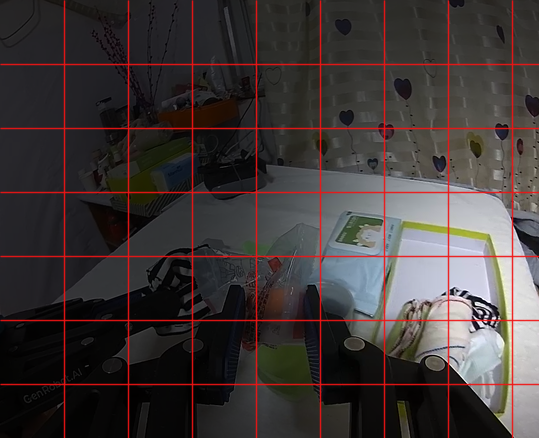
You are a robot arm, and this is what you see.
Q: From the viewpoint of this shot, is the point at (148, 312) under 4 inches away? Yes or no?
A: No.
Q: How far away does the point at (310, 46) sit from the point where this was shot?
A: 25.0 inches.
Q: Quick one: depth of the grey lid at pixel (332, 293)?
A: 10.1 inches.
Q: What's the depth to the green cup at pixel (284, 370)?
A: 7.5 inches.
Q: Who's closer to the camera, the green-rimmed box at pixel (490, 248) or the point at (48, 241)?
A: The green-rimmed box at pixel (490, 248).
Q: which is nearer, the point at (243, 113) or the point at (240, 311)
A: The point at (240, 311).
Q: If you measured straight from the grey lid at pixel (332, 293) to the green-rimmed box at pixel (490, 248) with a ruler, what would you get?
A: 10.1 inches.
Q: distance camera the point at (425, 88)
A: 21.3 inches.
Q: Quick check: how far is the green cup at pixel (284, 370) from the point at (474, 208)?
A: 18.4 inches.
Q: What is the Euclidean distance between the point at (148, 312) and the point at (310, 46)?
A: 29.6 inches.
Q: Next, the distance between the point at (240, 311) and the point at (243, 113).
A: 37.5 inches.
